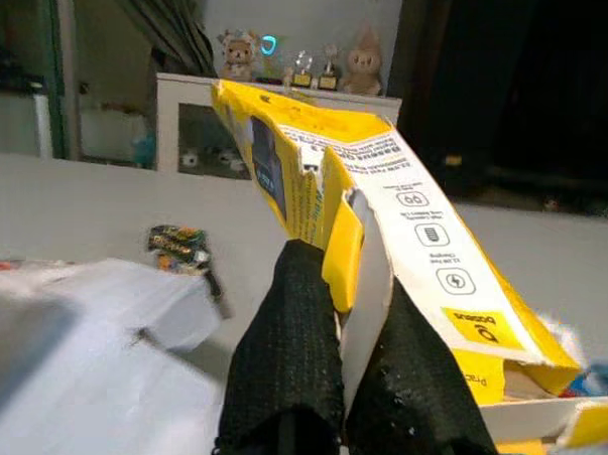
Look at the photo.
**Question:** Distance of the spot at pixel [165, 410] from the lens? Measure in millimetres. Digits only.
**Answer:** 179

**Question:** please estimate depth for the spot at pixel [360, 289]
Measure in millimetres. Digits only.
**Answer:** 69

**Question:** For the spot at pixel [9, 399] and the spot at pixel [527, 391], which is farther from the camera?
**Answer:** spot at pixel [9, 399]

